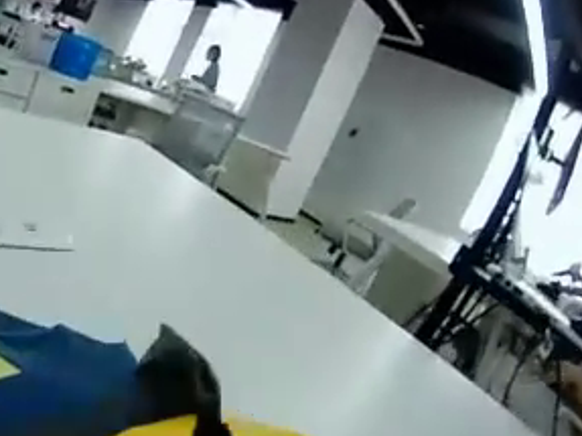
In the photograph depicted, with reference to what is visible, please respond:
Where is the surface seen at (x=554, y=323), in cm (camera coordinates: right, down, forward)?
(44.0, 15.8, 59.0)

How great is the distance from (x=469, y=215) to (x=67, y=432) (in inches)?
184.51

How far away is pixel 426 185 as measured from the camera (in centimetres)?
461.0

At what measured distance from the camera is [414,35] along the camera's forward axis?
4501 millimetres

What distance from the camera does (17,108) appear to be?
6.029 feet

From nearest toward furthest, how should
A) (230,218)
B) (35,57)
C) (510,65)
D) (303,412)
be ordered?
(303,412)
(230,218)
(35,57)
(510,65)

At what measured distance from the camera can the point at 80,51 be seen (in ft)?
7.088

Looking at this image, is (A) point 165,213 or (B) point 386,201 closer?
(A) point 165,213

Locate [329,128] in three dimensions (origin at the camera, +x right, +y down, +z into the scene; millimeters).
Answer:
(428, -946, 4512)

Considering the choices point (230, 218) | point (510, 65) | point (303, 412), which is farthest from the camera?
point (510, 65)

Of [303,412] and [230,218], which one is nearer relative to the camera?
[303,412]

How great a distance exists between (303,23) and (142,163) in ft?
12.829

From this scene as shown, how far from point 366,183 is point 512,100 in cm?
201.2

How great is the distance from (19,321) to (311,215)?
4978 millimetres

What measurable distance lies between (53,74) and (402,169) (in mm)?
3776

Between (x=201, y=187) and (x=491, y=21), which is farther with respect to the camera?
(x=491, y=21)

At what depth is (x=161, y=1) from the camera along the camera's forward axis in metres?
5.768

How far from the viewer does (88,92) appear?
83.81 inches

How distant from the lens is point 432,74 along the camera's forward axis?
4.678 meters

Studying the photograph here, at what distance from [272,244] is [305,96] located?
11.937 ft

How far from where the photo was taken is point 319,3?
13.533 ft

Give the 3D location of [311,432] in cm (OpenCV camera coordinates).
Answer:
(2.0, 15.8, 29.1)

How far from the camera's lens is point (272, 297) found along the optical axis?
508mm
